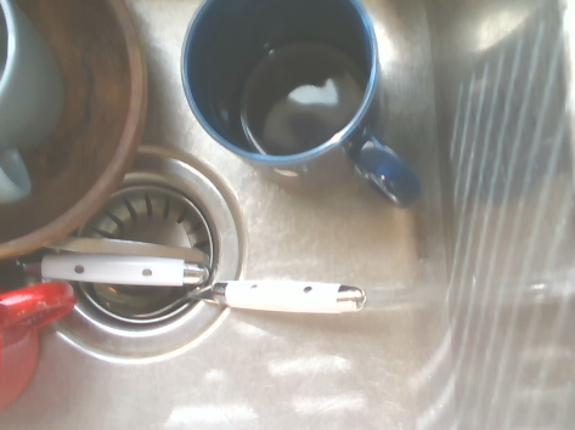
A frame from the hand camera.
1. How far would I have to move to get from the drain at (158, 218) to the point at (296, 287) in a straight line, in m?
Close to 0.094 m.
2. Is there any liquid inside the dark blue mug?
Yes, there is some liquid in the dark blue mug.
3. Give me the depth of the point at (372, 350). I need it in m.
Estimated at 0.424 m.
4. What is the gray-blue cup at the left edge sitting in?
It is sitting in a brown wooden-looking bowl.
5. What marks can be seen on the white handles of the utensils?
The white handles have small round rivets on them.
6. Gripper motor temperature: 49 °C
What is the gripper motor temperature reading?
The gripper motor temperature is 49 °C.
7. The blue cup at (280, 66) and the point at (437, 367): distance, in m?
It comes to 0.197 m.
8. Report the depth value at the blue cup at (280, 66). I need it in m.
I'd say 0.429 m.
